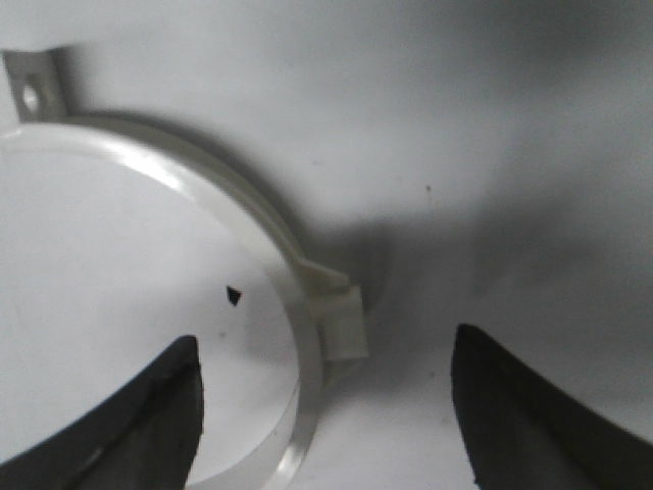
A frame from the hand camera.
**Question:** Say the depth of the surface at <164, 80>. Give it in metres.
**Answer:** It's 0.130 m away.

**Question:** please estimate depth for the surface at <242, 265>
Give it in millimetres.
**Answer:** The surface at <242, 265> sits about 143 mm away.

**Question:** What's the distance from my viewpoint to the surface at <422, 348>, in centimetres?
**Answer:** It's roughly 14.9 cm from the lens.

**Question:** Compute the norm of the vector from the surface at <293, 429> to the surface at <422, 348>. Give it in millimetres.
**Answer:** I'd say 44 mm.

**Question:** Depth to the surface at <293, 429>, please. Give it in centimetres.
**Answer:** Close to 14.2 cm.

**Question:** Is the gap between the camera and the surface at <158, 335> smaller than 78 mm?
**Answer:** No.

